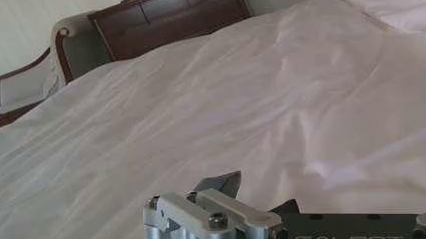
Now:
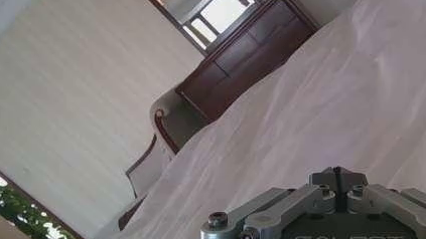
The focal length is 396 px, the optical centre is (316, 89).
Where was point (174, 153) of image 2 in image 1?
[64, 75]
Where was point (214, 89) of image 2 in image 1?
[128, 30]
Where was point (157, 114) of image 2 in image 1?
[61, 32]
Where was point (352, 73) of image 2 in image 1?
[262, 63]
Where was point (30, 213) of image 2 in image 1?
out of view
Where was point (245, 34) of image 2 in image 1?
out of view
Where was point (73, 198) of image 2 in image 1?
out of view
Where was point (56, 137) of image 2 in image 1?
out of view
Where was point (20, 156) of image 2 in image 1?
out of view
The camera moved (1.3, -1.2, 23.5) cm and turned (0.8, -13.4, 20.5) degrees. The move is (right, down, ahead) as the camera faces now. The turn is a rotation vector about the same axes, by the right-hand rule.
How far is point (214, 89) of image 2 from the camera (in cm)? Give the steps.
Same point in image 1: (128, 30)
Lens distortion: small
Without the rotation = (128, 30) rotated by (-0.8, 13.4, -20.5) degrees = (223, 88)
Shift in x = 223 - 214 = 9 px, too small to triangulate
Estimated depth ≈ 306.3 cm
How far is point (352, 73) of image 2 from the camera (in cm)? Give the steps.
Same point in image 1: (262, 63)
Lens distortion: small
Without the rotation = (262, 63) rotated by (-0.8, 13.4, -20.5) degrees = (348, 73)
Shift in x = 348 - 352 = -4 px, too small to triangulate
Estimated depth ≈ 61.9 cm
